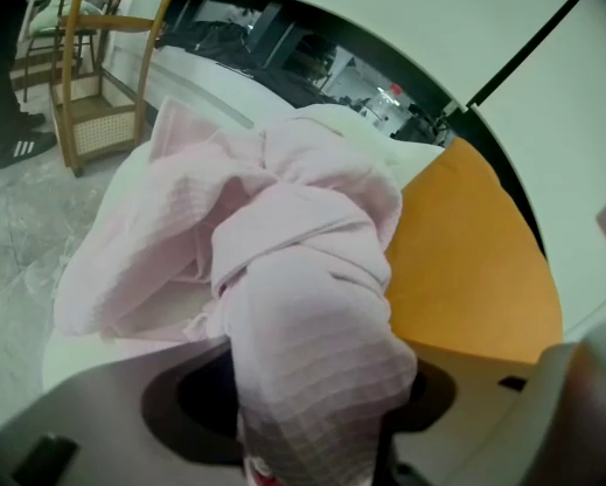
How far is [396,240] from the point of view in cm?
18.4

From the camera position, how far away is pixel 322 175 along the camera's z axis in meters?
0.104

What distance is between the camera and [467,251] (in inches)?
5.92

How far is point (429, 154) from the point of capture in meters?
0.254

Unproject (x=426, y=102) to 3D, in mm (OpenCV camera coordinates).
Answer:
(526, -615, 546)

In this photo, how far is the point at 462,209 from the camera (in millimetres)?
162

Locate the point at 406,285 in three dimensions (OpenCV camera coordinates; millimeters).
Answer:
(110, 45, 167)

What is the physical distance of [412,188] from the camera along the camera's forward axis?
196 mm

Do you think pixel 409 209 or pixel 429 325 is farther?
pixel 409 209

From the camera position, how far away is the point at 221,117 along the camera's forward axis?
0.488 m

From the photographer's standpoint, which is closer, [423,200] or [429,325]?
[429,325]

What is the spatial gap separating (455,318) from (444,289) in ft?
0.113

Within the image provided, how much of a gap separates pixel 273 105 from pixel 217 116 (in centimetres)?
19.9

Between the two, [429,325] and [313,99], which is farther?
[313,99]

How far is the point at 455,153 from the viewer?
0.608ft

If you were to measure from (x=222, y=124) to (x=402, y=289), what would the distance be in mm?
670

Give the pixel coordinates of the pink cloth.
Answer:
(287, 242)

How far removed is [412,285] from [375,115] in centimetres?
45.0
